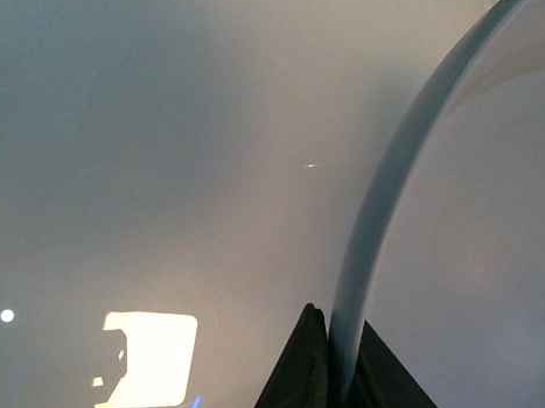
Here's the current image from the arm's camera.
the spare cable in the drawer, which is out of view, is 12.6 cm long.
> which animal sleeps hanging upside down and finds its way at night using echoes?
that's a bat, and many kinds use echolocation to get around.
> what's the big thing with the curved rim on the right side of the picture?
it looks like a pale, round plate or shallow dish, only partly in view.
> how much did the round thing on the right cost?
can't tell that from the photo
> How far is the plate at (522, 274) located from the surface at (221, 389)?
267 mm
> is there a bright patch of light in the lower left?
yes, there is
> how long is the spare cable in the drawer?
12.6 cm
